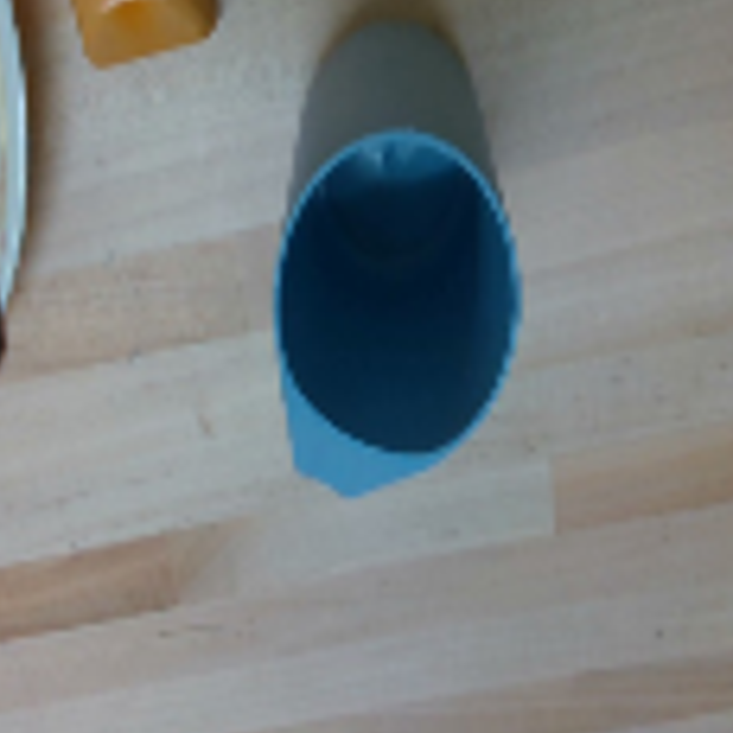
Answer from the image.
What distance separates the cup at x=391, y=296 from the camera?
I'd say 34.2cm.
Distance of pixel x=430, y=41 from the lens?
Approximately 30.9cm.
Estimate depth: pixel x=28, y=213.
Close to 34.7cm.
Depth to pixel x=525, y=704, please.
The depth is 45.0cm.
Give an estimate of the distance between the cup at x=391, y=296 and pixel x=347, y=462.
roughly 8.3cm
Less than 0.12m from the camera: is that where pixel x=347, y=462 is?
Nope.
